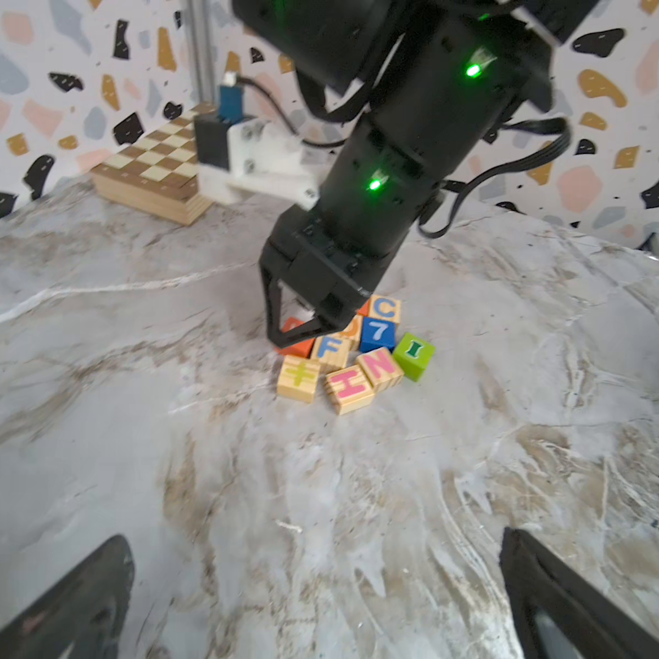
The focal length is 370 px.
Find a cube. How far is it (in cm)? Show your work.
Pixel: (299, 376)
Edge pixels: (293, 398), (303, 358)
Apparent size = sqrt((303 - 293)^2 + (398 - 358)^2) = 41 px
Real size ≈ 3.2 cm
Depth = focal length * real size / apparent size = 370 * 3.2 / 41 = 28.9 cm
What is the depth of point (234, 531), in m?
0.233
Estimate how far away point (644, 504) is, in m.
0.276
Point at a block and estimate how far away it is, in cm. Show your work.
Pixel: (350, 390)
Edge pixels: (329, 396), (369, 382)
Apparent size = sqrt((369 - 329)^2 + (396 - 382)^2) = 42 px
Real size ≈ 3.4 cm
Depth = focal length * real size / apparent size = 370 * 3.4 / 42 = 30.0 cm
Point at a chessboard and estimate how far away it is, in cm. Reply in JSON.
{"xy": [148, 177], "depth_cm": 41.6}
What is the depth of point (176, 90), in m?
0.595
